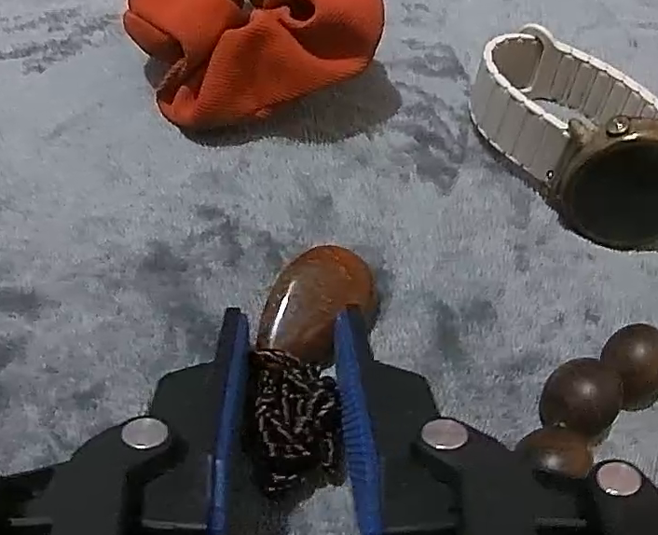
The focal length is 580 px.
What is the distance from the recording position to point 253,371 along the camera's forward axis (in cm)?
12.0

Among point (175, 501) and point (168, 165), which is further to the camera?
point (168, 165)

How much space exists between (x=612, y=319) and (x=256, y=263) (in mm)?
97

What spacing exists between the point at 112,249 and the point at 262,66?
0.223 ft

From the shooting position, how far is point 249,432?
11.4 centimetres

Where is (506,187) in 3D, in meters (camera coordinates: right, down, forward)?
(0.053, -0.023, 0.166)

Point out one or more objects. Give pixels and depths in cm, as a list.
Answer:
- brown stone pendant (319, 294): 13.5 cm

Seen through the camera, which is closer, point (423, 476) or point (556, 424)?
point (423, 476)

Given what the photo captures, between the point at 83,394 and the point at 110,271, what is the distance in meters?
0.036

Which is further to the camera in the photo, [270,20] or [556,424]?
[270,20]

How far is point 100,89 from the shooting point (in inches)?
7.42

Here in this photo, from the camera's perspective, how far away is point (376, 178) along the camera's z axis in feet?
0.554

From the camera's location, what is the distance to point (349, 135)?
179 mm

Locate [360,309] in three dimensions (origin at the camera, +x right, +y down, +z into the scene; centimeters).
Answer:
(0.7, 0.9, 12.7)

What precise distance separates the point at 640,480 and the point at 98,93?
0.196 m

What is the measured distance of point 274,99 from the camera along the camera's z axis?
0.165 meters

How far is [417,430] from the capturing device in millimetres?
88

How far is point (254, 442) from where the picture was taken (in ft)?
0.372
